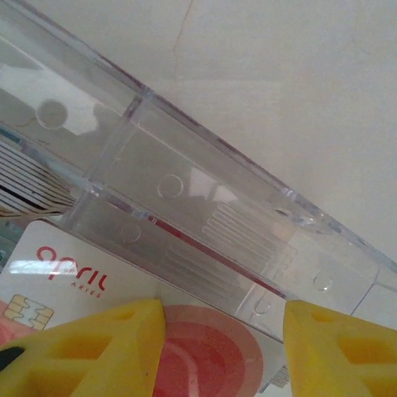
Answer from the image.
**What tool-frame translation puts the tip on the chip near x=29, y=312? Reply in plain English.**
Move 5.2 cm left, 0.5 cm up and 0.5 cm back.

